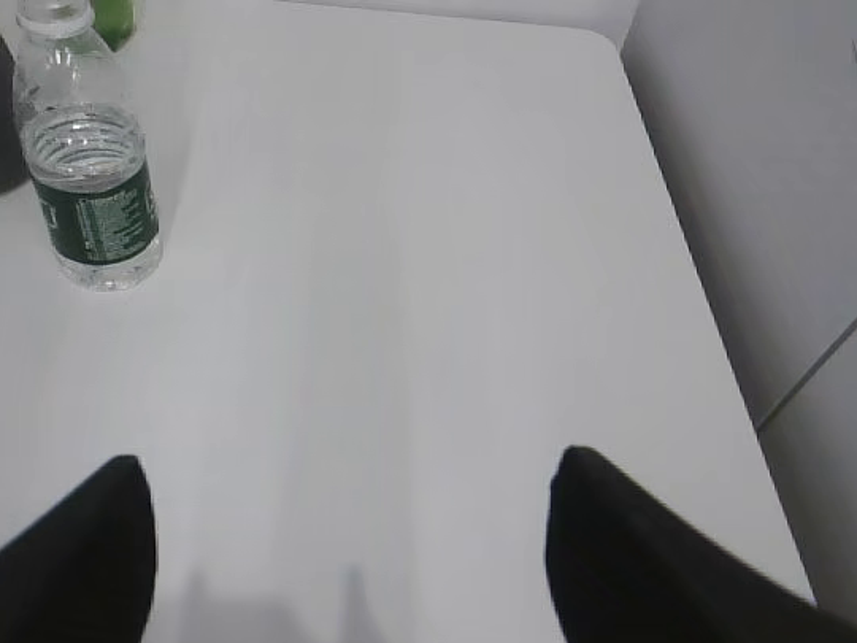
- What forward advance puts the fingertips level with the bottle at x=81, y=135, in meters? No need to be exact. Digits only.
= 0.31
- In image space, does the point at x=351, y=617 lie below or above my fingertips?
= Below.
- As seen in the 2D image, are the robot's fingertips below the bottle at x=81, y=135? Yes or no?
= Yes.
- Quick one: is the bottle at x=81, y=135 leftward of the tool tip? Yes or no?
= Yes.
